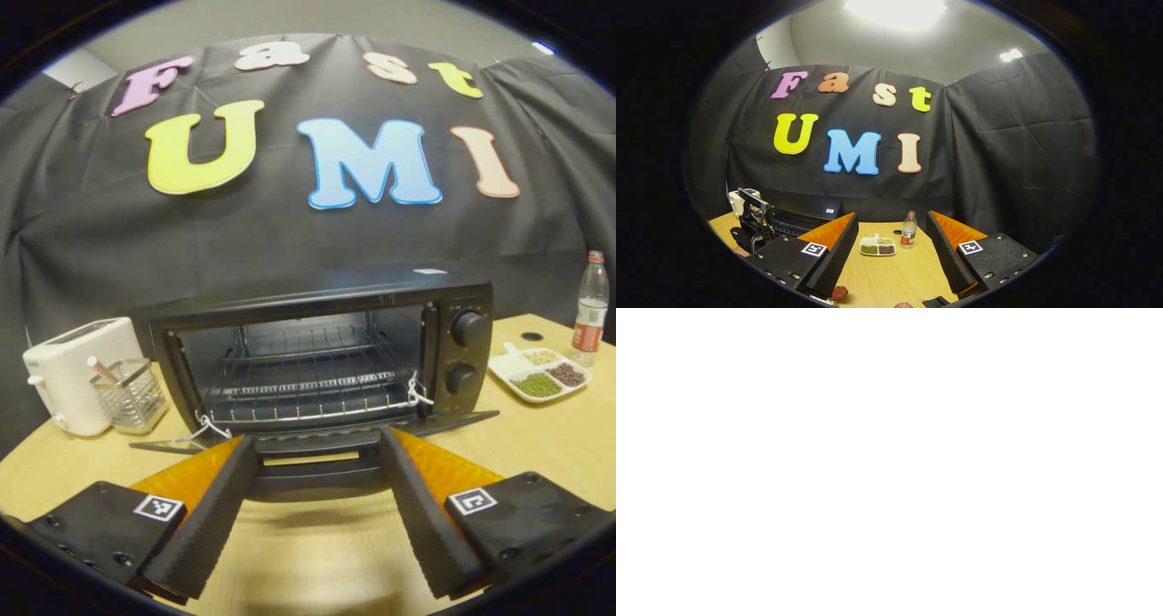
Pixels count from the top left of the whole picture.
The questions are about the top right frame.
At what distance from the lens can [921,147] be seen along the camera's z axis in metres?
0.932

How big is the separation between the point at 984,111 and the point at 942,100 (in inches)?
16.93

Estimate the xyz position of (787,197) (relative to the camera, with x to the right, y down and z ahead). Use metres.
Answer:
(-0.500, 0.224, 0.493)

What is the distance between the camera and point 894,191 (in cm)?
83.1

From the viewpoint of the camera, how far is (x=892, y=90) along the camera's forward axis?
0.940 metres

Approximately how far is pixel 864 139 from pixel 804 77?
771 mm

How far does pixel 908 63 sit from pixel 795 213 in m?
1.571

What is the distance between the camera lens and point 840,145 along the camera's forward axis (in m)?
0.780

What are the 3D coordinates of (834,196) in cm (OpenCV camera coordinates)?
(-33.4, 26.9, 73.1)

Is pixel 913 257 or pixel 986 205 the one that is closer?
pixel 913 257

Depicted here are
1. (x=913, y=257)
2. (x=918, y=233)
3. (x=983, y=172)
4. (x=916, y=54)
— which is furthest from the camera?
(x=916, y=54)

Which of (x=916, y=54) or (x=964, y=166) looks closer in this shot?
(x=964, y=166)

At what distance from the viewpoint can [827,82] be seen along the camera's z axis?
0.796 meters

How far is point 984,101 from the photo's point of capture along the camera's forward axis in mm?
773

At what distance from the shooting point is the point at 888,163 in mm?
849

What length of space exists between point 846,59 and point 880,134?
926 millimetres

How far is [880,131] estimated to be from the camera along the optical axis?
0.866 metres
